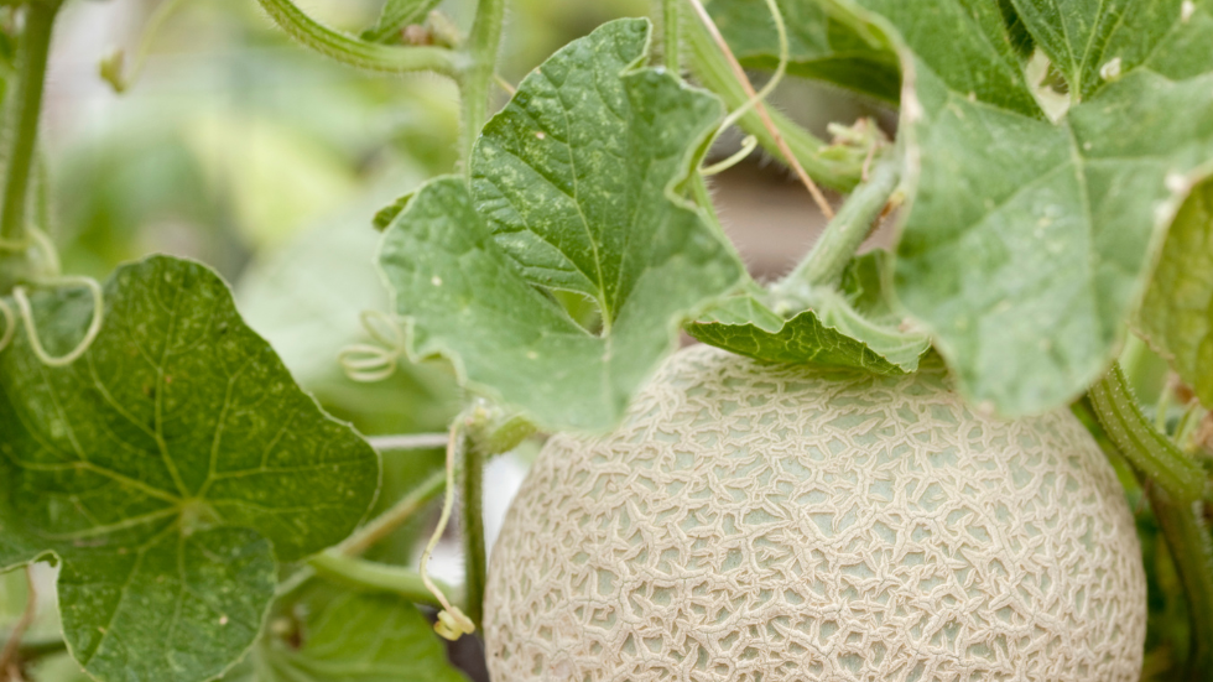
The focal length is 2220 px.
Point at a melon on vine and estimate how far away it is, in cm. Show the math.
Pixel: (812, 620)
Edges: (490, 630), (1143, 609)
Span in pixels = √((1143 − 490)² + (630 − 609)²) = 653 px
Physical span ≈ 13.2 cm
Distance = focal length × physical span / span in pixels = 2220 × 13.2 / 653 = 44.9 cm
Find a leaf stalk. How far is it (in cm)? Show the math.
Pixel: (847, 229)
Edges: (796, 296), (899, 155)
Span in pixels = √((899 − 796)² + (296 − 155)²) = 175 px
Physical span ≈ 3.6 cm
Distance = focal length × physical span / span in pixels = 2220 × 3.6 / 175 = 45.7 cm
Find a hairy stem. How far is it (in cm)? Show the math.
Pixel: (472, 527)
Edges: (470, 431), (477, 624)
Span in pixels = √((477 − 470)² + (624 − 431)²) = 193 px
Physical span ≈ 4.4 cm
Distance = focal length × physical span / span in pixels = 2220 × 4.4 / 193 = 50.6 cm
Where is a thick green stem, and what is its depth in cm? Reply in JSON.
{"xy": [1185, 552], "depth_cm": 51.7}
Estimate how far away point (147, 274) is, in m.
0.492
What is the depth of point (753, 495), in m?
0.444
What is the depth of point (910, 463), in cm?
44.8
